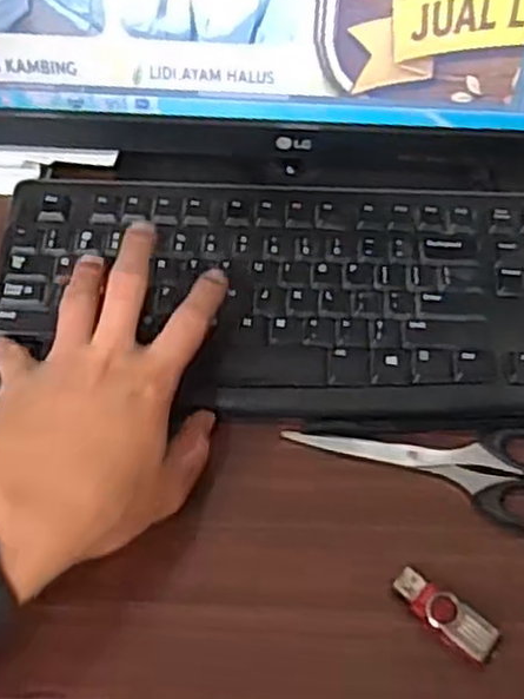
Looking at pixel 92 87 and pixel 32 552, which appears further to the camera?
pixel 92 87

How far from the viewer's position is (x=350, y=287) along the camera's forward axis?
48.2 cm

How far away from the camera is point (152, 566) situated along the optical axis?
40.7cm

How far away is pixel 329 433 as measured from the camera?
17.94 inches

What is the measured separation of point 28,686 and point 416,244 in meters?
0.31

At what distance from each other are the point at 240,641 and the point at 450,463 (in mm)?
143

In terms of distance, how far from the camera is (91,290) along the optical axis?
0.43 meters

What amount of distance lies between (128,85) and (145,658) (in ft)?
0.95

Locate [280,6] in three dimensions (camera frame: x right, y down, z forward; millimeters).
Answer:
(10, -173, 405)

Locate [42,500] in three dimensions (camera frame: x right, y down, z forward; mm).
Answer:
(-88, 60, 342)

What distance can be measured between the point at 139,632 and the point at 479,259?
28.3 cm

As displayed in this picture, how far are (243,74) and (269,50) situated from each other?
0.02 meters

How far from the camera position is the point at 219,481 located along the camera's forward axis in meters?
0.43

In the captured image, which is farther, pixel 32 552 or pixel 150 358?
pixel 150 358

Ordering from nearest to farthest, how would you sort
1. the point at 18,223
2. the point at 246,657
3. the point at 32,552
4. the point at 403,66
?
the point at 32,552
the point at 246,657
the point at 403,66
the point at 18,223

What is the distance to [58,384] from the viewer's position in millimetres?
380

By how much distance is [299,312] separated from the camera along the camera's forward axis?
1.555ft

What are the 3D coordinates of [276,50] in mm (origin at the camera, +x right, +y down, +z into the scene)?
(8, -158, 424)

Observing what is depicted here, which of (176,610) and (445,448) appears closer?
(176,610)

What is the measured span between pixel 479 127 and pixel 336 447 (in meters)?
0.20

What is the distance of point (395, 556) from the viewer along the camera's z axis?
0.41 meters

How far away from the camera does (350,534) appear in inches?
16.21

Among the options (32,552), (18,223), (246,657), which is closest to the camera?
(32,552)
